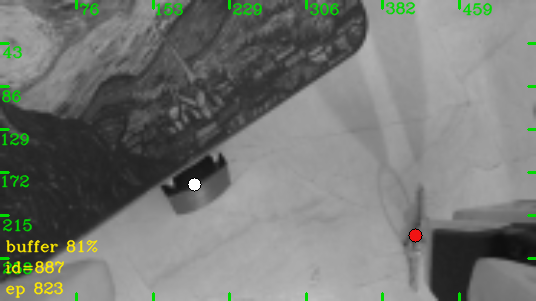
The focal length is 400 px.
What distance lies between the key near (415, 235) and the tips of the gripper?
0.197 metres.
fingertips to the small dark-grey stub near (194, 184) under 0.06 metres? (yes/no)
No.
